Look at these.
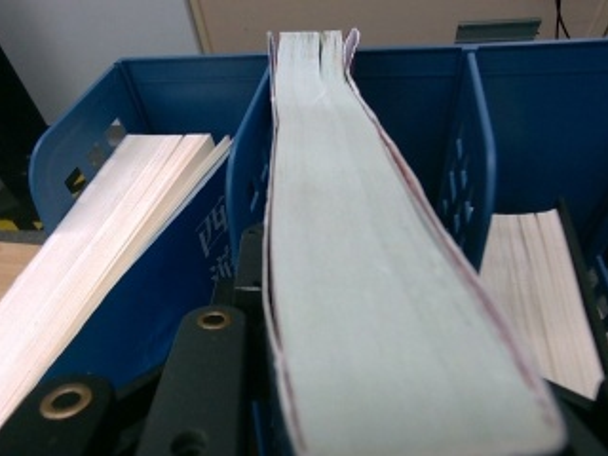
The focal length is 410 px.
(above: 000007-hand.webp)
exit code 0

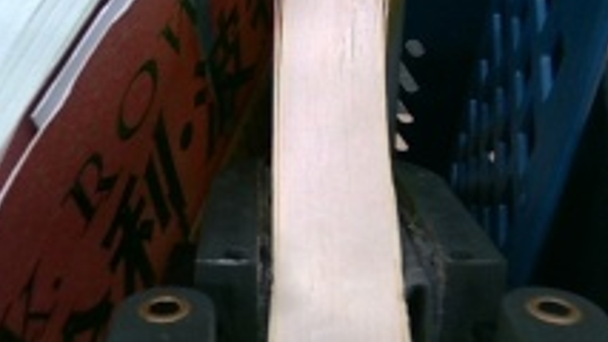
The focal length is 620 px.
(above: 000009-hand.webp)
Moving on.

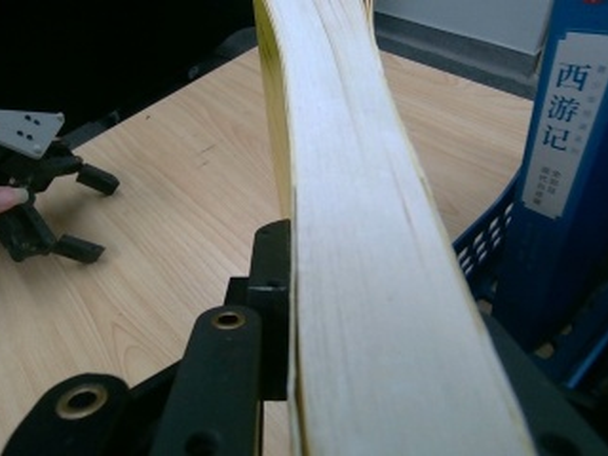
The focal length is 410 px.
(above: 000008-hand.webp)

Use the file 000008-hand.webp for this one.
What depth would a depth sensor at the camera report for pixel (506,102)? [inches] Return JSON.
{"answer_in": 18.2}
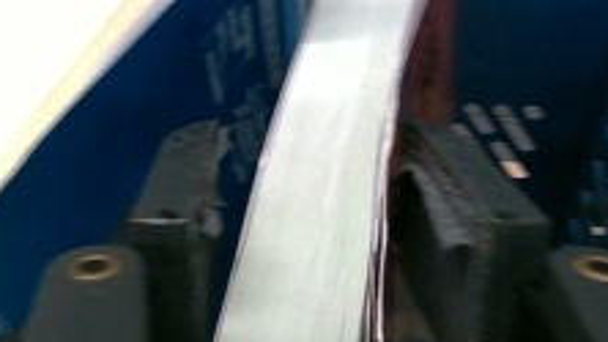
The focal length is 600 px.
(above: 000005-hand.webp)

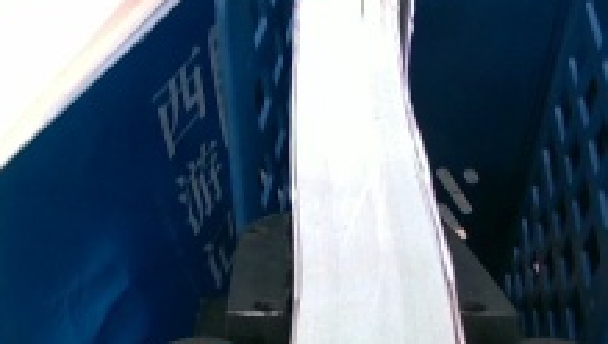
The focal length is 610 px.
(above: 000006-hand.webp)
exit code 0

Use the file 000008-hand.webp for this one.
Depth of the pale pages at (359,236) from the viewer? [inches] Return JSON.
{"answer_in": 2.9}
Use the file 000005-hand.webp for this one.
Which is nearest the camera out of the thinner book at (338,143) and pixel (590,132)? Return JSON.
{"answer": "thinner book at (338,143)"}
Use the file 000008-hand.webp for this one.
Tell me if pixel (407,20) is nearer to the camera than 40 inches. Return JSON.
{"answer": false}
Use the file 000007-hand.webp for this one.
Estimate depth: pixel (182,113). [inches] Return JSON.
{"answer_in": 8.6}
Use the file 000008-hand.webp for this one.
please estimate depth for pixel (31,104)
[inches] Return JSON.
{"answer_in": 49.5}
